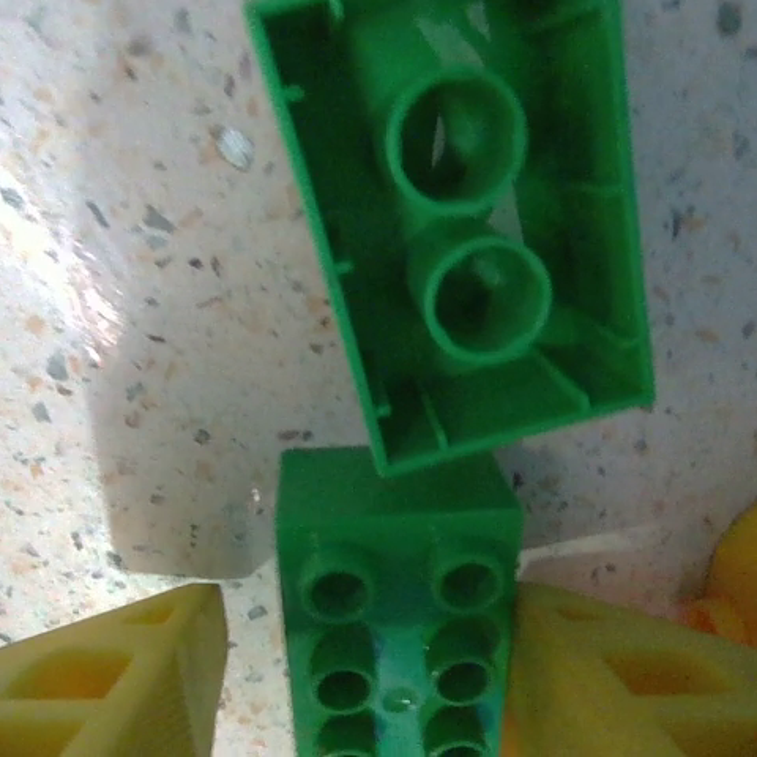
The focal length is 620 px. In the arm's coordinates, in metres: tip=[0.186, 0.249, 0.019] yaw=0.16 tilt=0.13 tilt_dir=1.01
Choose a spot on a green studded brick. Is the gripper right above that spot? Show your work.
Green studded brick: pixel (393, 631)
Going straight down, the gripper lands at: (361, 614)
Error right in the picture ≈ 0.004 m
Error up in the picture ≈ 0.005 m (as if seen from straight overhead; perspective puts the point's pixel below the landing spot)
Picture right, in the arm's axes = (cos(yaw), sin(yaw)) = (cos(0.16), sin(0.16)) = (0.987, 0.159)
Picture up, in the arm's axes = (-sin(yaw), cos(yaw)) = (-0.159, 0.987)
Move = error right × picture right + error up × picture up = 0.004 × (0.987, 0.159) + 0.005 × (-0.159, 0.987) = (0.003, 0.006) m
Target = tip + move = (0.186, 0.249) + (0.003, 0.006) = (0.189, 0.255) m
Distance to move = √(0.003² + 0.006²) = 0.007 m
Lined up (within 0.02 m)? 0.007 < 0.02, so yes
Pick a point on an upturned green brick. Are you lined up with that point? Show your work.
Upturned green brick: pixel (467, 223)
Going straight down, the gripper lands at: (361, 614)
Error right in the picture ≈ 0.011 m
Error up in the picture ≈ 0.058 m
Picture right, in the arm's axes = (cos(yaw), sin(yaw)) = (cos(0.16), sin(0.16)) = (0.987, 0.159)
Picture up, in the arm's axes = (-sin(yaw), cos(yaw)) = (-0.159, 0.987)
Move = error right × picture right + error up × picture up = 0.011 × (0.987, 0.159) + 0.058 × (-0.159, 0.987) = (0.002, 0.059) m
Target = tip + move = (0.186, 0.249) + (0.002, 0.059) = (0.188, 0.308) m
Distance to move = √(0.002² + 0.059²) = 0.059 m
Lined up (within 0.02 m)? 0.059 ≥ 0.02, so no
